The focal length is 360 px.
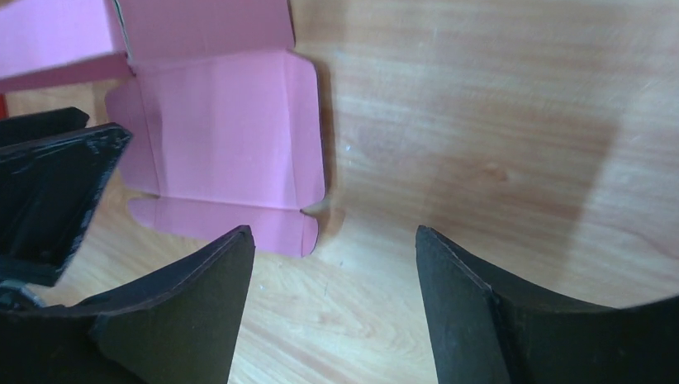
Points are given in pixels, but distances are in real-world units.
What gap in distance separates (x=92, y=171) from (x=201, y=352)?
0.462 ft

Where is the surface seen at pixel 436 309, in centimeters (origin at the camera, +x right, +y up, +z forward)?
(3.1, -3.7, 11.3)

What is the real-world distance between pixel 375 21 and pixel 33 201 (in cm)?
17.7

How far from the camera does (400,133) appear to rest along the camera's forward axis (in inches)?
5.88

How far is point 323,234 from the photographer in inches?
7.16

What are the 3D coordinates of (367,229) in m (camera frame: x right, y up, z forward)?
(0.013, -0.018, 0.169)

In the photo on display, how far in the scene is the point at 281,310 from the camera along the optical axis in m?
0.211

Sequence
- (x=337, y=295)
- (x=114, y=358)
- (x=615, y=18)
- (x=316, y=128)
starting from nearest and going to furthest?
(x=114, y=358), (x=615, y=18), (x=316, y=128), (x=337, y=295)

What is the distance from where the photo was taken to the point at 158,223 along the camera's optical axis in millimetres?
239

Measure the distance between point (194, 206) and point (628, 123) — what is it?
8.54 inches

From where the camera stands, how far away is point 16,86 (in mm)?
159

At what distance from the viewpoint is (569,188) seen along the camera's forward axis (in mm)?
125

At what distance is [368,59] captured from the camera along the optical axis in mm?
148

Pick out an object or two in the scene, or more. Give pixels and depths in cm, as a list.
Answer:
- flat pink panel (227, 128): 19.5 cm

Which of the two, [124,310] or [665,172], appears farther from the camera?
[665,172]

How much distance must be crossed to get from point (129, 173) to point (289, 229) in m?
0.138

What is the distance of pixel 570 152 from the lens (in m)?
0.122

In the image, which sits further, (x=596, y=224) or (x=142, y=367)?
(x=596, y=224)
